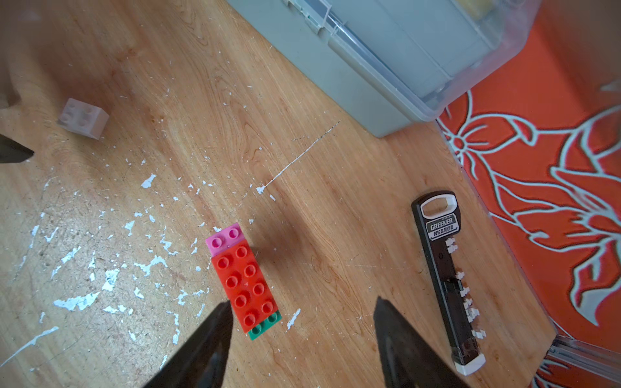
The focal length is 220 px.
Query: Quick one: lateral offset from the jaws to the loose white square brick at pixel (83, 118), in cm?
Result: Left by 25.9 centimetres.
Query: Could you estimate how far the toy building blocks at pixel (245, 285) is from the fingertips of the gripper, in cm?
Result: Approx. 10.3 centimetres.
Query: what's the forward distance to the loose white square brick at pixel (83, 118) from the fingertips along the gripper's axis
(Unit: cm)
Result: Approx. 19.5 centimetres.
